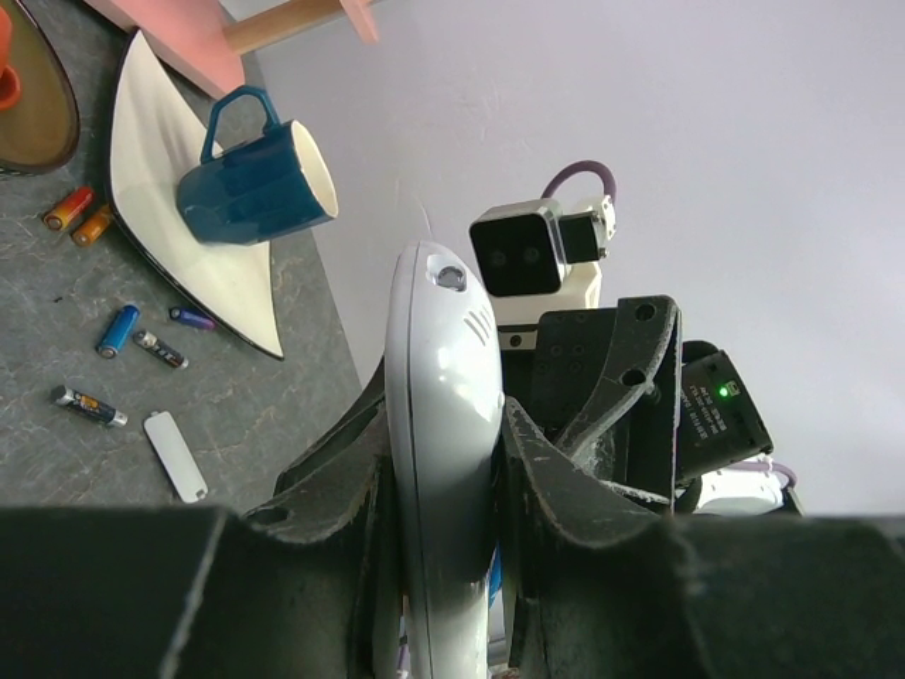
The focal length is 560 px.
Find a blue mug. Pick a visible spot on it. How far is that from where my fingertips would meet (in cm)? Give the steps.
Where the fingertips would meet: at (452, 413), depth ≈ 14.9 cm
Blue mug: at (262, 177), depth ≈ 43.0 cm
Forward = object depth - fingertip depth = 43.0 - 14.9 = 28.1 cm
Right of the fingertips ≈ -15.3 cm
Down from the fingertips ≈ -14.7 cm
Distance = sqrt(forward^2 + right^2 + down^2) = sqrt(28.1^2 + (-15.3)^2 + (-14.7)^2) = 35.2 cm
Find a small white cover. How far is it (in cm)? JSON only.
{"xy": [176, 457], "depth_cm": 35.4}
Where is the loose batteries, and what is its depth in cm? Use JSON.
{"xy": [118, 331], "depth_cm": 33.2}
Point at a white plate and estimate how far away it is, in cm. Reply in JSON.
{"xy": [157, 170], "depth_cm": 43.2}
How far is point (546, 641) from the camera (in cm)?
6.6
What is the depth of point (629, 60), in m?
0.807
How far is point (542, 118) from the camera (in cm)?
82.1
